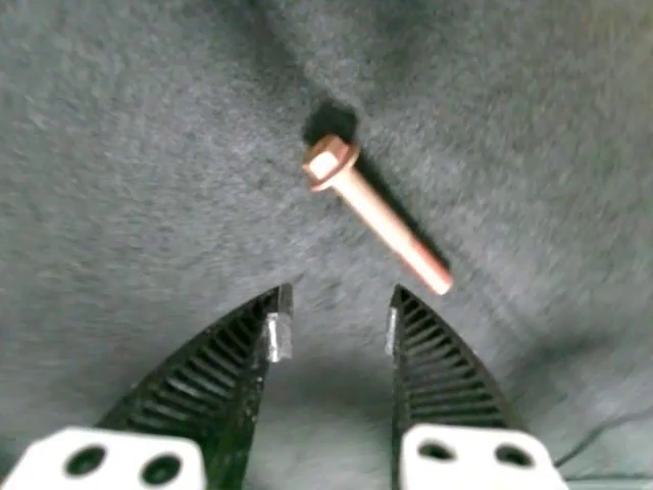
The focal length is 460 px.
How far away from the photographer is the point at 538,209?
162 mm

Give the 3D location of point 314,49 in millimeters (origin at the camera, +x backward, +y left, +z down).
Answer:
(-143, 1, -58)

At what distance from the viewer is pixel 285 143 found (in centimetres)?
15.7

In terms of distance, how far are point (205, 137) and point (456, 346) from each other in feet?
0.35

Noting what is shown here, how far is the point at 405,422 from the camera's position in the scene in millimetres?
83

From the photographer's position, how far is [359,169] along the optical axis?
15.9cm

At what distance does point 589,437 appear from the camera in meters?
0.21

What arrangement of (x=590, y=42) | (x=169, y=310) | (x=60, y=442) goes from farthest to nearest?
(x=169, y=310) > (x=590, y=42) > (x=60, y=442)

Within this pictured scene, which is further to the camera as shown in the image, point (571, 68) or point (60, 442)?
point (571, 68)

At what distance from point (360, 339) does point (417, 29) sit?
0.385 ft

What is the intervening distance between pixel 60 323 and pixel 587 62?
0.22 metres

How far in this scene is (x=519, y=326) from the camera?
184mm

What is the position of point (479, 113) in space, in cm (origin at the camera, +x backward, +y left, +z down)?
(-14.8, -5.1, -4.0)

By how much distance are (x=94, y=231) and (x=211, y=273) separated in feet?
0.15

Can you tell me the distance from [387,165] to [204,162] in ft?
0.21

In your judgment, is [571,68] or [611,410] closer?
[571,68]

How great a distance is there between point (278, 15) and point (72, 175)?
9.2 centimetres

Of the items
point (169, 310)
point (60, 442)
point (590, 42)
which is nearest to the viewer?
point (60, 442)

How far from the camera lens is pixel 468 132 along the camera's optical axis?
0.496ft

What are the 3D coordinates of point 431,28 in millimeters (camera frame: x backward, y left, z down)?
(-138, -34, -62)

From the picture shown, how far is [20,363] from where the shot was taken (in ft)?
0.69

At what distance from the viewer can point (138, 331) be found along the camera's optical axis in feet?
0.65

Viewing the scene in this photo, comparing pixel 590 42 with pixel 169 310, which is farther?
pixel 169 310
